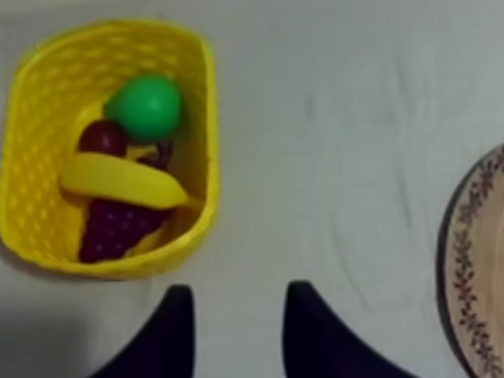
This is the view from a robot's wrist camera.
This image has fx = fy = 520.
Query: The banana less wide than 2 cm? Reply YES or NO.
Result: NO
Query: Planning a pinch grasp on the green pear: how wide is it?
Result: 6.9 cm
